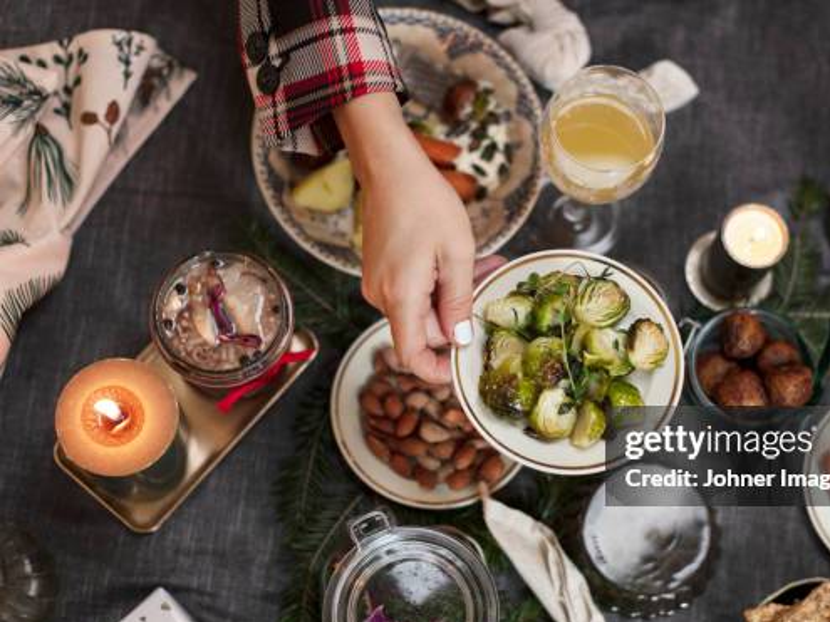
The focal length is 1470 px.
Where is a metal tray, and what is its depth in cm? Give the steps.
Pixel: (188, 445)
Opposite edges: (108, 508), (316, 337)
Size in the image = √((316 − 108)² + (508 − 337)²) = 269 px
Actual size ≈ 23.4 cm
Depth = focal length × actual size / size in the image = 1470 × 23.4 / 269 = 127.9 cm
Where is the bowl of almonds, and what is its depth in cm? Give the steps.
Pixel: (408, 431)
Opposite edges: (341, 364), (477, 500)
Size in the image = √((477 − 341)² + (500 − 364)²) = 192 px
Actual size ≈ 16.4 cm
Depth = focal length × actual size / size in the image = 1470 × 16.4 / 192 = 125.6 cm
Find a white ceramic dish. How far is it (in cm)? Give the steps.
Pixel: (425, 81)
Opposite edges: (287, 232), (522, 71)
Size in the image = √((522 − 287)² + (232 − 71)²) = 285 px
Actual size ≈ 25.9 cm
Depth = focal length × actual size / size in the image = 1470 × 25.9 / 285 = 133.6 cm
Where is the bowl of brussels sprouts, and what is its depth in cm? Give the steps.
Pixel: (567, 359)
Opposite edges: (473, 423), (659, 297)
Size in the image = √((659 − 473)² + (423 − 297)²) = 225 px
Actual size ≈ 17.6 cm
Depth = focal length × actual size / size in the image = 1470 × 17.6 / 225 = 115.0 cm
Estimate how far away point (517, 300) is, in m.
1.162
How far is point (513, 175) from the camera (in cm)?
133.5
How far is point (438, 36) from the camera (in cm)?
134.9
